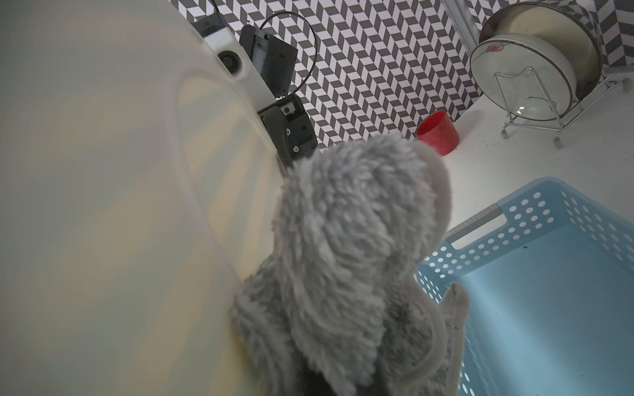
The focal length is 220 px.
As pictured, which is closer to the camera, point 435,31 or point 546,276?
point 546,276

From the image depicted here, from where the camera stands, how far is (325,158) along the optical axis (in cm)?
6.1

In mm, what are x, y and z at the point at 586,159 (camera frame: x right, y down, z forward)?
(368, -59, 312)

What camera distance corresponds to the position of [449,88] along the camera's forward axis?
668 mm

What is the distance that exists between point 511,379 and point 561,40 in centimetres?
40.5

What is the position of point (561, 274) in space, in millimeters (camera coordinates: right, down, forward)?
(276, 77, 259)

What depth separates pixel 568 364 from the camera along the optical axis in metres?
0.216

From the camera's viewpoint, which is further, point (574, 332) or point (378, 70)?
point (378, 70)

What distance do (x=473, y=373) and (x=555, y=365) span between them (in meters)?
0.079

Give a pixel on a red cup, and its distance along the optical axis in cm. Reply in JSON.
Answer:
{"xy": [438, 132], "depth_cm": 53.6}

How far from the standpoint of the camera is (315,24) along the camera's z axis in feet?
1.869

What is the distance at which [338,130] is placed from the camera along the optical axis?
70.4cm

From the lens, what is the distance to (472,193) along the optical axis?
42.6 cm

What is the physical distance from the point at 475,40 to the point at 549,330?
2.188 ft

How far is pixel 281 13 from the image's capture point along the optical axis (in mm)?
514

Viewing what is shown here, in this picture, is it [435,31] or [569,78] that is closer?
[569,78]

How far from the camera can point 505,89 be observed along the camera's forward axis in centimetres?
40.0

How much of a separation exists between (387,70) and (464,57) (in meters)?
0.222

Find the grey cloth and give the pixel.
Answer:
[342,256]
